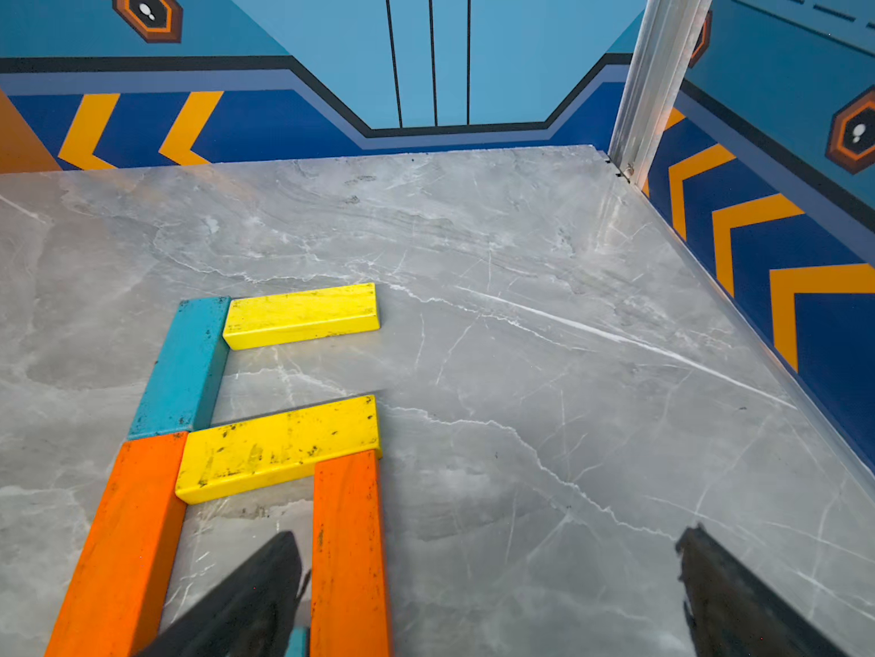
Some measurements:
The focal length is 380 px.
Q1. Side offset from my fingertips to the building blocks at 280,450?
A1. 103 mm left

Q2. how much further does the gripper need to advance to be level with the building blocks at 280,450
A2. 80 mm

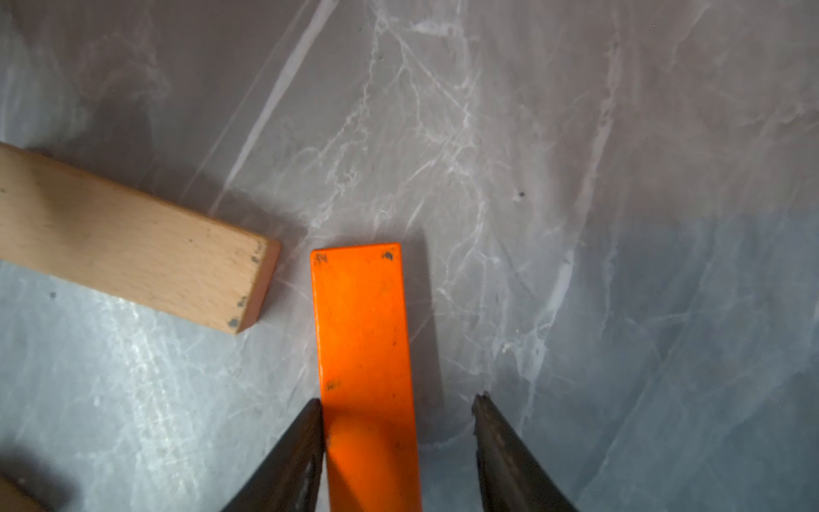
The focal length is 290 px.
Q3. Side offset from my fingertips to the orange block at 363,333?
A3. 13 mm left

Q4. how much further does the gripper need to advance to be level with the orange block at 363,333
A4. 9 mm

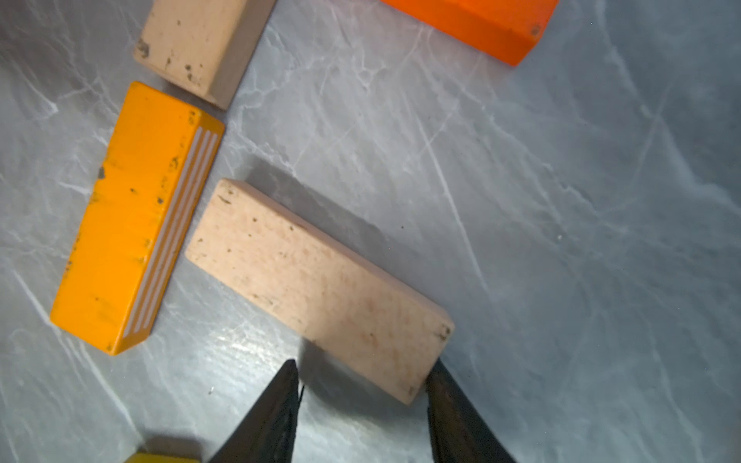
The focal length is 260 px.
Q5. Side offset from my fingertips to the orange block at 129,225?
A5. 82 mm left

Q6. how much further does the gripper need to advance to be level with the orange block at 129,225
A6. 17 mm

